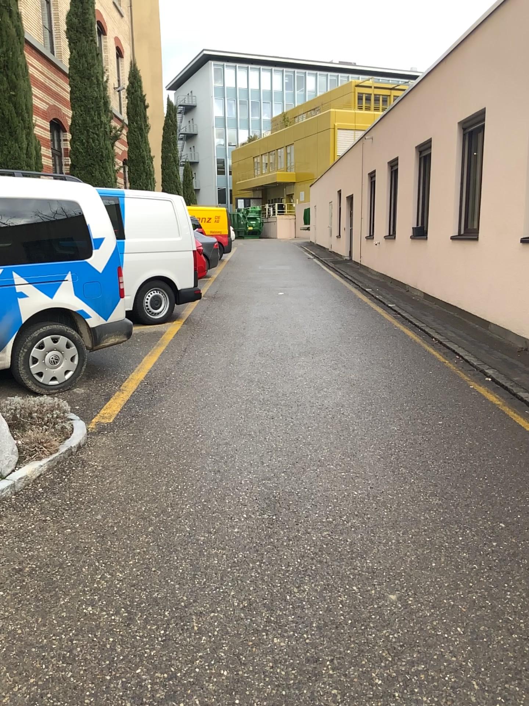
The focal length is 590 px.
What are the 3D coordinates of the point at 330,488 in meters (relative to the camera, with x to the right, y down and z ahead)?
(0.39, 0.83, 3.40)

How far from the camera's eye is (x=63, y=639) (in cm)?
217

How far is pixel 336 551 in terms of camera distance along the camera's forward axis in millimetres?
2754

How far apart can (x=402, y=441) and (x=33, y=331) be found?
3.02 metres

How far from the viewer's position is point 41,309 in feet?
16.1

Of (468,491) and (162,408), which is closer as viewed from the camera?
(468,491)

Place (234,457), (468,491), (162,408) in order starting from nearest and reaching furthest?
(468,491), (234,457), (162,408)

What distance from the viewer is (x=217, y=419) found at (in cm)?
444

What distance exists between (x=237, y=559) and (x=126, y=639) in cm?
64

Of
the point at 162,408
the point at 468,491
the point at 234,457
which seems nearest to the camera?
the point at 468,491

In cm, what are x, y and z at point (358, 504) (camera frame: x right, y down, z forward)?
(52, 87, 320)

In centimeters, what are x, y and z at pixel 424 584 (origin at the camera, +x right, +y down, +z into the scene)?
(69, 103, 251)

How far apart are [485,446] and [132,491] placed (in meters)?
2.34

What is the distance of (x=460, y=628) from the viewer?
2252 mm

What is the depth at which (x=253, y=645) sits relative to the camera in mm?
2150

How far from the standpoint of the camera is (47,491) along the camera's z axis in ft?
10.8

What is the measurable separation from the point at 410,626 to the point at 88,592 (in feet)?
4.29

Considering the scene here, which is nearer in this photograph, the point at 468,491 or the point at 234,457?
the point at 468,491

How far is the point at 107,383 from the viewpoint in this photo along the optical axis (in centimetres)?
499

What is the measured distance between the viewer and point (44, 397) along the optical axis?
4.41m

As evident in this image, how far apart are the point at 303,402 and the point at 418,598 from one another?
246cm

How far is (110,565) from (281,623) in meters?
0.84
